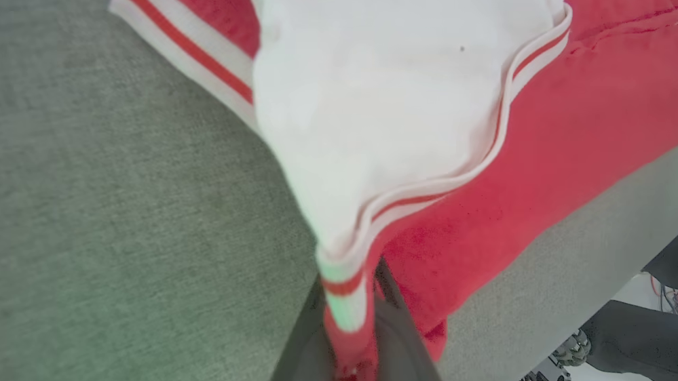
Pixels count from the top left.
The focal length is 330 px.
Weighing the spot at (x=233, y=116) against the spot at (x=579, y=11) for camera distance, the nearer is the spot at (x=233, y=116).
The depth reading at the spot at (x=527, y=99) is 174 millimetres.
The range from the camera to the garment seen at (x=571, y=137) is 184 millimetres.
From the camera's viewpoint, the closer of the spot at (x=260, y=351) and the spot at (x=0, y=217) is the spot at (x=0, y=217).
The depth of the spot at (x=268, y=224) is 129 millimetres.
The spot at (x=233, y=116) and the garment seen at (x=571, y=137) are 183 millimetres apart.
